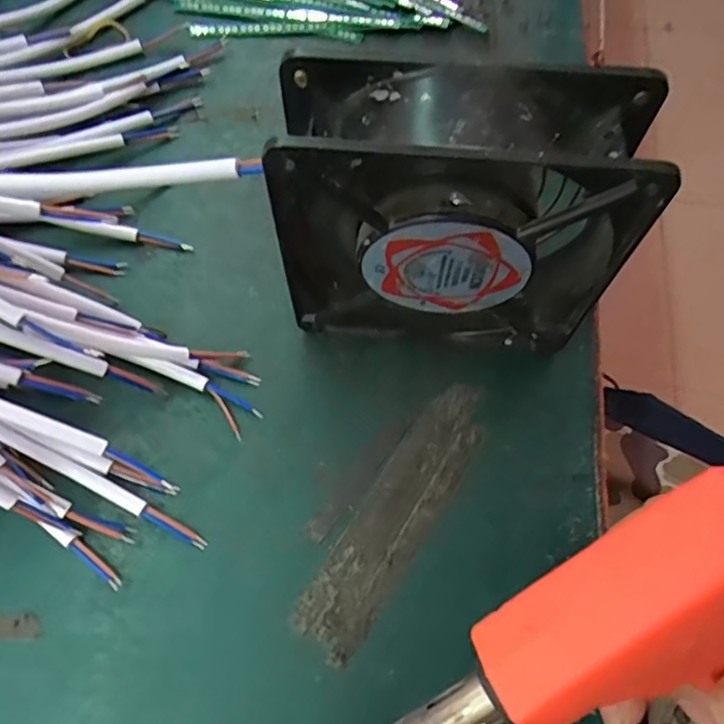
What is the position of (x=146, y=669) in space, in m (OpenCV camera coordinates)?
(-0.080, 0.115, 0.227)

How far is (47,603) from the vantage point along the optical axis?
236mm

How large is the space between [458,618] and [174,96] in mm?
300

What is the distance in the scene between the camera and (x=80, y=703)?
0.731 feet

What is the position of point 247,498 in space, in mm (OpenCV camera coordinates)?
(-47, 57, 253)

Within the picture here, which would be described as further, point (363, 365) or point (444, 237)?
point (363, 365)

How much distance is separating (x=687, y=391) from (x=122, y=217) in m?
0.976

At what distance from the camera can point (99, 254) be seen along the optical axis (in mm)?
295

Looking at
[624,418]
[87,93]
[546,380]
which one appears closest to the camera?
[546,380]

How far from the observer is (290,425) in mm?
264

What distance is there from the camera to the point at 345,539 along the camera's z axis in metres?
0.247

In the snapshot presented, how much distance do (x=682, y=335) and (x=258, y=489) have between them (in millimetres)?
832

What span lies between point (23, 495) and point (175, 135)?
0.201m

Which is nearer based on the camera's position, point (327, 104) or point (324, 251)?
point (327, 104)

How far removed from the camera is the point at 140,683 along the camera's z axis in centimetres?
22.6

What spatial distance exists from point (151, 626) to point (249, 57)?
30.1 centimetres

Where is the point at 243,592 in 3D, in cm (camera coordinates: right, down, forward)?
(-4.6, 9.0, 23.8)

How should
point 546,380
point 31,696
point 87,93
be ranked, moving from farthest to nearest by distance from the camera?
point 87,93 → point 546,380 → point 31,696

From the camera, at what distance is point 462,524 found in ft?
0.816

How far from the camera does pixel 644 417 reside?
42.7 centimetres

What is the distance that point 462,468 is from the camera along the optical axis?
258mm

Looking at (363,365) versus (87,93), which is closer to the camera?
(363,365)

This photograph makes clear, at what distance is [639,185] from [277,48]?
26.1cm
